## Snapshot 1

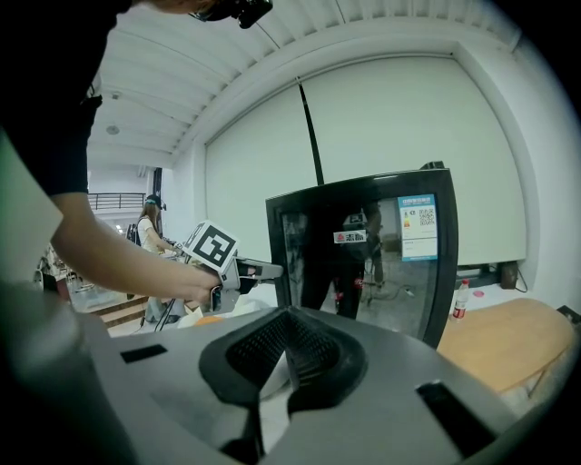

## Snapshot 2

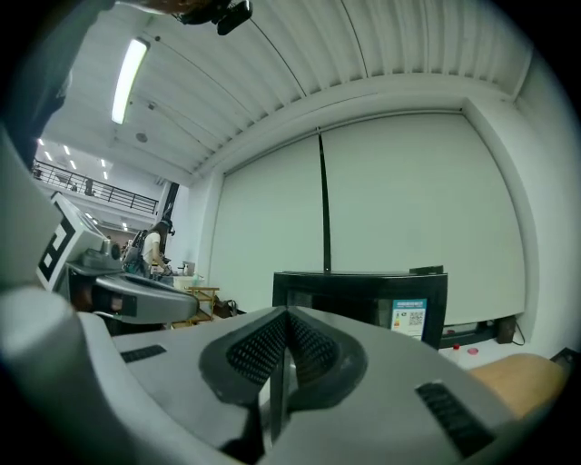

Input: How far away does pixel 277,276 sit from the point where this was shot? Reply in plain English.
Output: The image puts pixel 277,276 at a depth of 0.32 meters.
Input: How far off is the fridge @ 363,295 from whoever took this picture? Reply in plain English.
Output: Along the camera's viewing axis, the fridge @ 363,295 is 0.23 meters out.
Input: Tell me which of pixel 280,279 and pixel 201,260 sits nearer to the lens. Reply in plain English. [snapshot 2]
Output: From the camera's viewpoint, the closer of pixel 280,279 and pixel 201,260 is pixel 280,279.
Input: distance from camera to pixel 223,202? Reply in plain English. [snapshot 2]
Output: Looking through the camera, pixel 223,202 is about 1.96 meters away.
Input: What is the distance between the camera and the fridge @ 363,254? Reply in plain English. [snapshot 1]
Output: The z-distance from the camera to the fridge @ 363,254 is 0.22 meters.
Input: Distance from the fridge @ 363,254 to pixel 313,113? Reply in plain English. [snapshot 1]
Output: The distance from pixel 313,113 to the fridge @ 363,254 is 1.36 meters.
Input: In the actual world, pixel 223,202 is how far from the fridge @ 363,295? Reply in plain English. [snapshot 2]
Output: The distance from pixel 223,202 to the fridge @ 363,295 is 2.19 meters.
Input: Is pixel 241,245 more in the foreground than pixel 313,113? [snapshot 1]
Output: No
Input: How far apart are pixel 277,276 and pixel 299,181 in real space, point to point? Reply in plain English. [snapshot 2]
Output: Pixel 277,276 and pixel 299,181 sit about 1.21 meters from each other.
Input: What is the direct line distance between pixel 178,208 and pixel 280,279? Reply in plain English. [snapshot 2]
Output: Measured in 3D, the distance from pixel 178,208 to pixel 280,279 is 3.60 meters.
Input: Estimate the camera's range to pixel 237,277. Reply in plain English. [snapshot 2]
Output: The camera sees pixel 237,277 at a depth of 1.54 meters.
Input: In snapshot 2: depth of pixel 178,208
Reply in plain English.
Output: Looking through the camera, pixel 178,208 is about 2.67 meters away.
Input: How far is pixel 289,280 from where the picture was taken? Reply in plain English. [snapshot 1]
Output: The range from the camera to pixel 289,280 is 0.31 meters.
